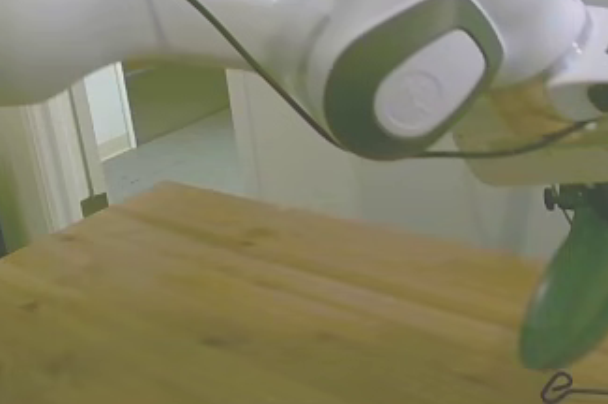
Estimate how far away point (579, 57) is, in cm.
44.4
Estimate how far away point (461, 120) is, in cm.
54.7
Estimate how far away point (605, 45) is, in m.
0.445
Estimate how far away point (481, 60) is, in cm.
41.6
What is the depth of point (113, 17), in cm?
42.8
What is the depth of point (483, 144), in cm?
55.7
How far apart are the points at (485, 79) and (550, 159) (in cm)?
14.0
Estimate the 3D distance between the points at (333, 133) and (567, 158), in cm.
19.2
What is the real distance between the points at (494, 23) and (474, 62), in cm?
3.0
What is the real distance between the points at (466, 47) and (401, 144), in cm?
6.6
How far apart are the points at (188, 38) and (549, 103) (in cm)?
23.4
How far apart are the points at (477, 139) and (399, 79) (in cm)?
17.1
